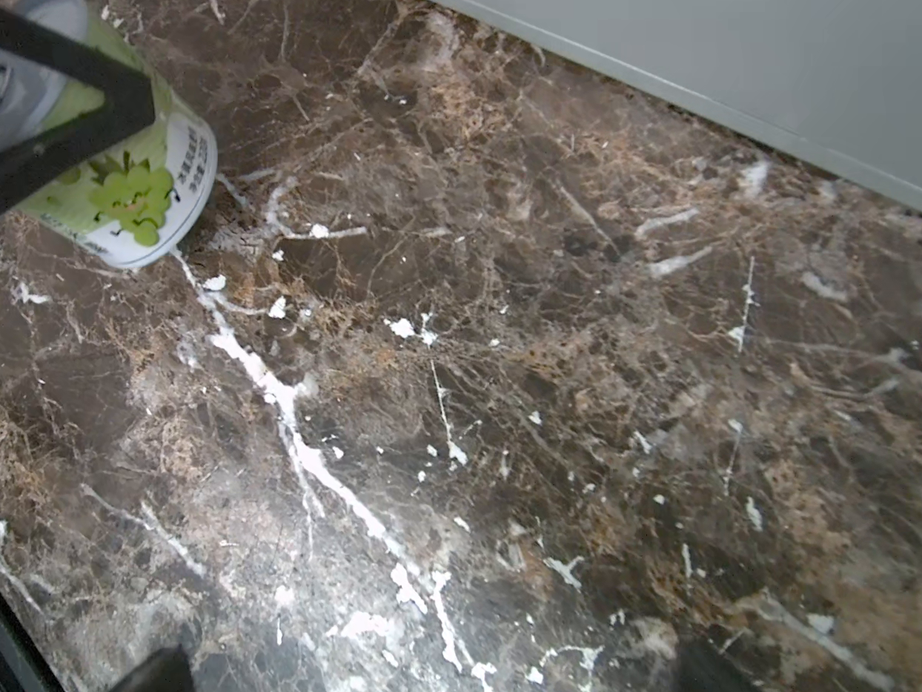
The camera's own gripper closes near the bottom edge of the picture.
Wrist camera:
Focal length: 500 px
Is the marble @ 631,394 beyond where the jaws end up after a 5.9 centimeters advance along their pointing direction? Yes.
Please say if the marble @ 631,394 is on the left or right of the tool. Right.
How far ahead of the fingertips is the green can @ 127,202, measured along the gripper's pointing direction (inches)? About 5.3 inches.
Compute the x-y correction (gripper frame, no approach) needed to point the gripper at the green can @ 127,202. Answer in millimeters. Left 110 millimeters / up 61 millimeters.
